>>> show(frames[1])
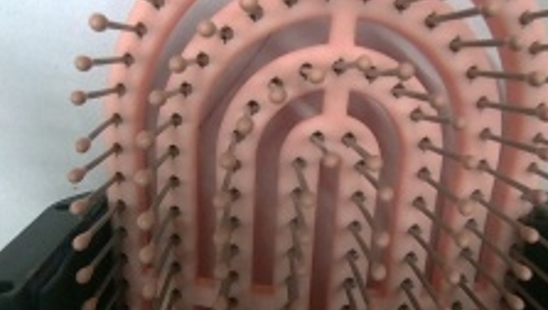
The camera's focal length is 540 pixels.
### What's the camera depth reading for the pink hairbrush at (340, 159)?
0.076 meters

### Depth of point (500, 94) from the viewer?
0.076 meters

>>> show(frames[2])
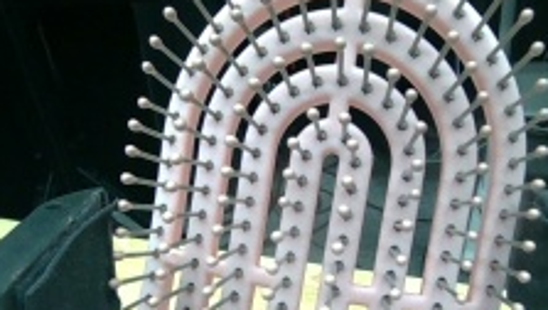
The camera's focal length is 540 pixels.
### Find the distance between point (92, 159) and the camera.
1.449 meters

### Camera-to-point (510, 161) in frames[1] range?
0.077 meters

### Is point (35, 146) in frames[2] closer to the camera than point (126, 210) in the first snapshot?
No

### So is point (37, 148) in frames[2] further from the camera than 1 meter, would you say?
Yes

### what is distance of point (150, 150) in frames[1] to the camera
0.076 meters

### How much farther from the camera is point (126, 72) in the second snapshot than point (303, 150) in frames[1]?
1.239 meters

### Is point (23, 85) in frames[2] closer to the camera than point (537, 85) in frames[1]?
No

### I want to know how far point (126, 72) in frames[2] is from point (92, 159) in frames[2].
0.283 meters

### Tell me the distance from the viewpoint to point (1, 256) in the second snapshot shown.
0.074 meters

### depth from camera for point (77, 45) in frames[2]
1.302 meters

